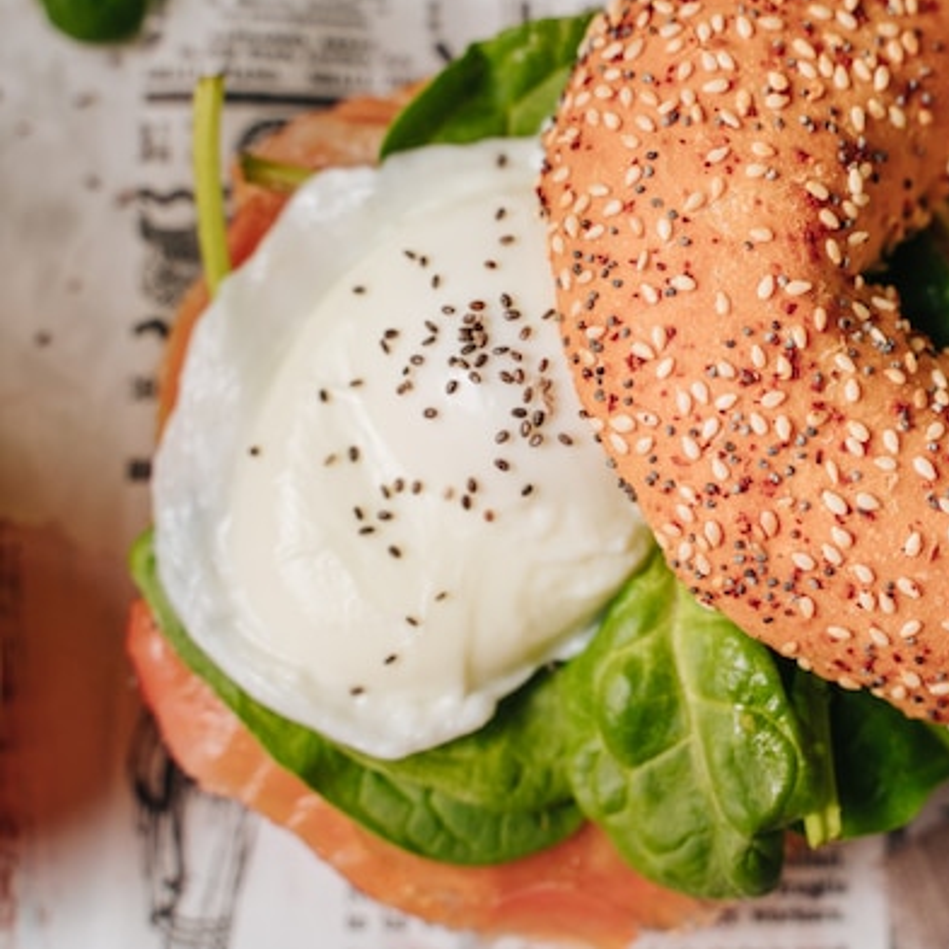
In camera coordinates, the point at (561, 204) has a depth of 28.0 centimetres.
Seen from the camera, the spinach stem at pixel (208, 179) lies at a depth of 30.9 centimetres.
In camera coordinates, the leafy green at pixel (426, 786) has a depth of 31.1 centimetres.
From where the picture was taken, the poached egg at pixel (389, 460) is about 28.8 centimetres away.
